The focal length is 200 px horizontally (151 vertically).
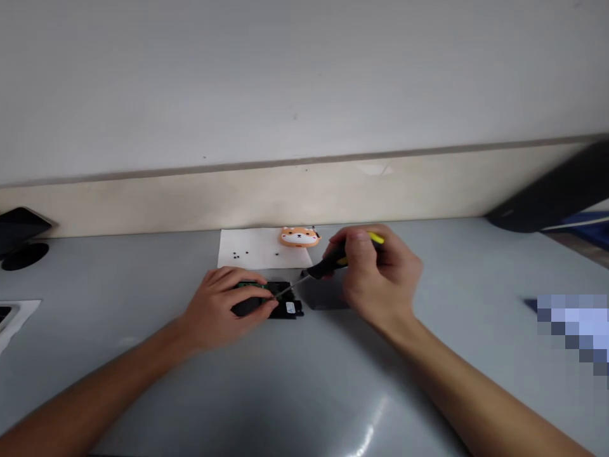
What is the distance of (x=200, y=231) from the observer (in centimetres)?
39.9

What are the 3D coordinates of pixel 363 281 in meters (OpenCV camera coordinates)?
(0.046, 0.060, 0.203)

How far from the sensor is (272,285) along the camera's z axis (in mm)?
324

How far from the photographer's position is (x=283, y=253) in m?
0.387

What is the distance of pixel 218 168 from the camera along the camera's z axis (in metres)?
0.287

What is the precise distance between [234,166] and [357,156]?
0.193 metres

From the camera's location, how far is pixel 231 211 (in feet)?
1.213

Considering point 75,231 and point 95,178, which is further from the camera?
point 75,231

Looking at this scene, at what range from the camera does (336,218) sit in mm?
448

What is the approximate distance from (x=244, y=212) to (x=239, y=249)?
0.317 feet

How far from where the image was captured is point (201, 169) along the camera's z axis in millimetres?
279

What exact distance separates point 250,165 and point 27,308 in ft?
1.625

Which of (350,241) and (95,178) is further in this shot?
(95,178)

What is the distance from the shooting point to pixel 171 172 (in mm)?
269

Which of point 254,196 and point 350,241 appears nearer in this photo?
point 350,241

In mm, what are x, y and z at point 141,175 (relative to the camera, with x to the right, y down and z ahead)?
(-256, -117, 254)

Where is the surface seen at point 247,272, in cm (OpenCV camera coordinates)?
(-7.4, 7.9, 26.3)

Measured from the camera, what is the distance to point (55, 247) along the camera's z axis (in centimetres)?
28.3

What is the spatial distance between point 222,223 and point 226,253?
86mm

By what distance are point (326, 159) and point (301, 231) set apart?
0.165 metres

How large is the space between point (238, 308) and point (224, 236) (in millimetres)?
204
